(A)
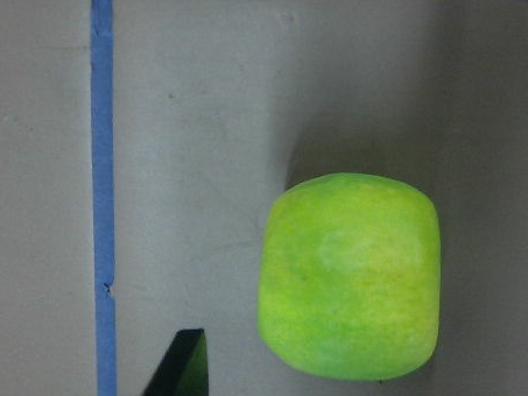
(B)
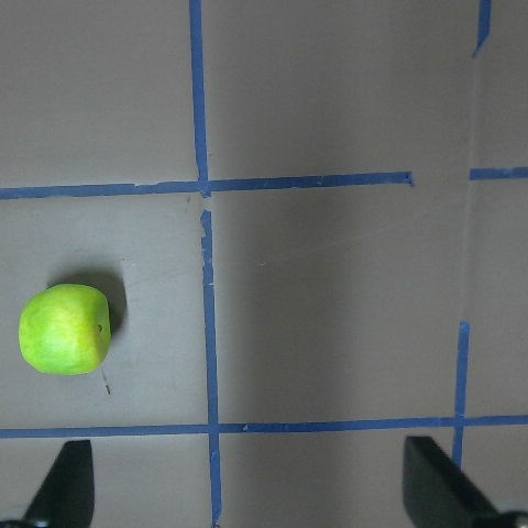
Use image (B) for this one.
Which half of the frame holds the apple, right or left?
left
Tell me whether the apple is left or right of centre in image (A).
right
